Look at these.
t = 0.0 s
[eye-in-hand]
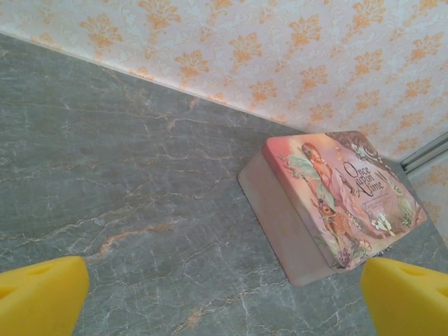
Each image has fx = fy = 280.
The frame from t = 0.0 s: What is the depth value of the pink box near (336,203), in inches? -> 13.4
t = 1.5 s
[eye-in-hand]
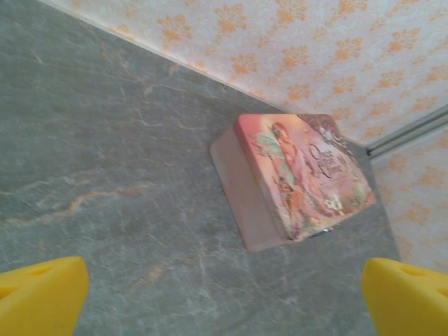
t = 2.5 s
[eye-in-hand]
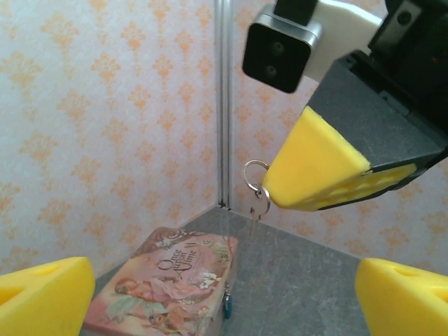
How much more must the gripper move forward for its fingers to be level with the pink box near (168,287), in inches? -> 9.2
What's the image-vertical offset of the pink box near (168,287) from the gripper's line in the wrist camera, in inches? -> down 11.1
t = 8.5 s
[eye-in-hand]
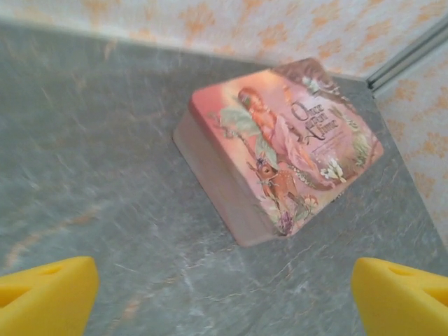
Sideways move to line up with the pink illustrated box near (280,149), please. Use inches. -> right 2.4
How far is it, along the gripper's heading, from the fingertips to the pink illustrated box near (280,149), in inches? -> 8.6
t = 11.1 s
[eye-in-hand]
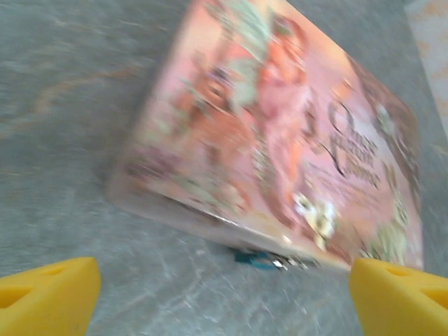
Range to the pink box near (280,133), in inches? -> 6.8
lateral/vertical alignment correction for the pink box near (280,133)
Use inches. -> right 1.4, then up 0.6
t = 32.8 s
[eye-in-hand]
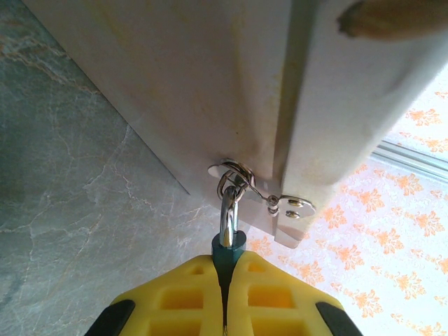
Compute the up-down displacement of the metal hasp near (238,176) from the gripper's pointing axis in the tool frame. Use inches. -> up 1.1
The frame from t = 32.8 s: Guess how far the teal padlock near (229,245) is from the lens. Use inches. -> 3.4
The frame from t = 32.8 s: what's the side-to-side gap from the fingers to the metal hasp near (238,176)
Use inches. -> right 0.2
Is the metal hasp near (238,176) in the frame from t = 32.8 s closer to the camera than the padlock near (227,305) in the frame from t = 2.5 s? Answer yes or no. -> yes
